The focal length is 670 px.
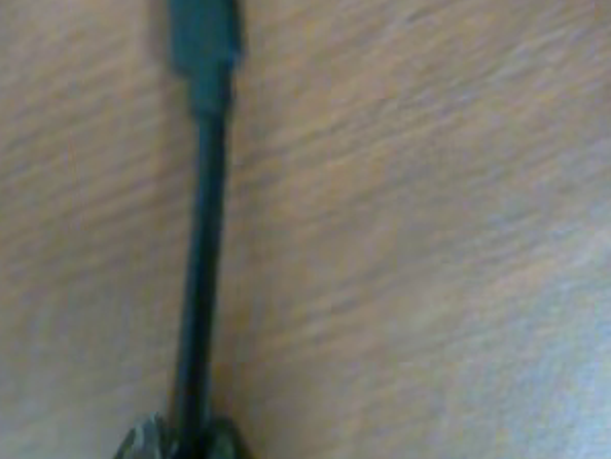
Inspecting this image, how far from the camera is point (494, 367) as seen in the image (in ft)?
0.337

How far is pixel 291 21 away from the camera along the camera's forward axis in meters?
0.103

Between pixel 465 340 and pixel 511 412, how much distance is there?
0.47 inches

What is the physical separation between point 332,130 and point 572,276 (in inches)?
1.56

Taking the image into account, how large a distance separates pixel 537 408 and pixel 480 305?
1.6cm

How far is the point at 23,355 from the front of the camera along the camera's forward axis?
0.108 meters

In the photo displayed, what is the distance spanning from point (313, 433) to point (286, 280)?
0.077 feet

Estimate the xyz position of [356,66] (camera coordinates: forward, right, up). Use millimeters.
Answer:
(103, 7, 25)

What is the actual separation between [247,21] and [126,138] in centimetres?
2.7

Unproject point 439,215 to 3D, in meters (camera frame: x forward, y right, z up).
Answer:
(0.103, 0.019, 0.002)

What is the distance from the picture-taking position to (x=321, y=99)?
0.103 m

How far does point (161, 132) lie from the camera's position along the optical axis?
104 millimetres

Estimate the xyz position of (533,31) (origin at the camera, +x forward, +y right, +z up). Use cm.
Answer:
(10.1, 3.2, 2.8)

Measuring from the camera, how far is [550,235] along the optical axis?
0.334 feet

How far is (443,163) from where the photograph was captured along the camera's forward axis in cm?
10.2

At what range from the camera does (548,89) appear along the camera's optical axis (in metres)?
0.101

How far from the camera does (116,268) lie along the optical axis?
4.16 inches

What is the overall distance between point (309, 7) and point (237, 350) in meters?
0.054
